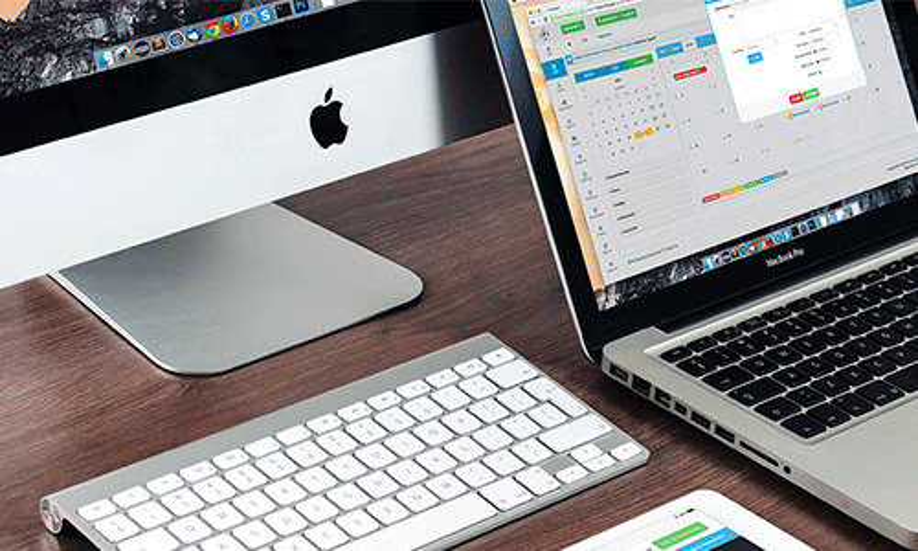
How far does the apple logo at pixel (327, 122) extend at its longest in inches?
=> 1.4 inches
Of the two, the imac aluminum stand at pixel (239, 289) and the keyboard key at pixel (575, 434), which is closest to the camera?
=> The keyboard key
